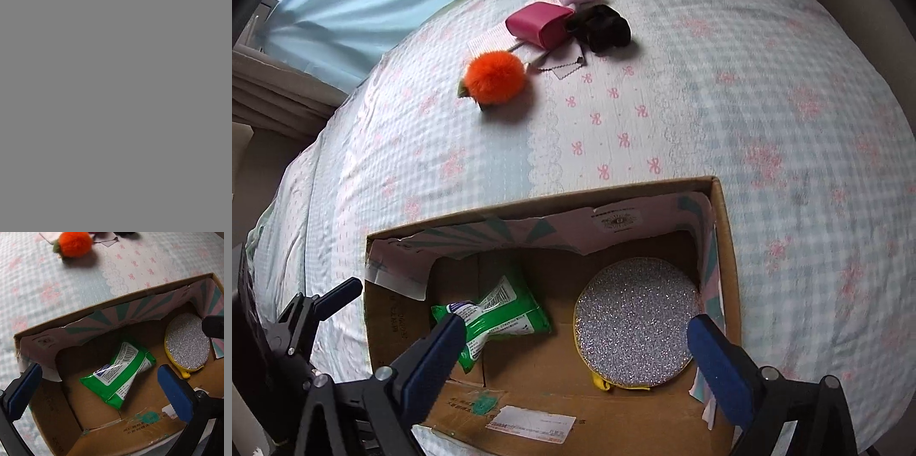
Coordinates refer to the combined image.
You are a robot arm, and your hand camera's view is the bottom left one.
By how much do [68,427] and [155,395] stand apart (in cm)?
15.0

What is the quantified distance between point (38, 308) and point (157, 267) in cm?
27.2

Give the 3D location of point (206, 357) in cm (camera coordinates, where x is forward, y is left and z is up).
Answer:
(22.0, -18.4, -3.3)

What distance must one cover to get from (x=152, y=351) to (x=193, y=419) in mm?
179

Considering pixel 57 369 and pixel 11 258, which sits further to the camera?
pixel 11 258

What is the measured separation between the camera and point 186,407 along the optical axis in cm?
7.1

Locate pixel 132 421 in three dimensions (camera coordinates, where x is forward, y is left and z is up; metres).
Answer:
(0.177, -0.031, -0.114)

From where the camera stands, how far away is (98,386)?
0.19 metres

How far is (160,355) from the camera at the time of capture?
0.23 meters

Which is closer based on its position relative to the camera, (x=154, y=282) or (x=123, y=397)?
(x=123, y=397)

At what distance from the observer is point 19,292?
0.24m

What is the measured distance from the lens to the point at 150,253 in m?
0.27

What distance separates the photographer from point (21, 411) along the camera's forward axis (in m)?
0.07

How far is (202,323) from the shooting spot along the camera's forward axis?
10.2 cm

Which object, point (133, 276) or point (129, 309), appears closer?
point (129, 309)

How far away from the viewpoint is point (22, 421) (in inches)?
7.99

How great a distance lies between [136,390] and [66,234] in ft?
1.08

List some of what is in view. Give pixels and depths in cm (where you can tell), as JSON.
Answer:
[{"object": "green wipes pack", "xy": [118, 378], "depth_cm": 18.8}, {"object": "open cardboard box", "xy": [122, 445]}, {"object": "orange pompom", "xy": [75, 242], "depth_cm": 21.0}]
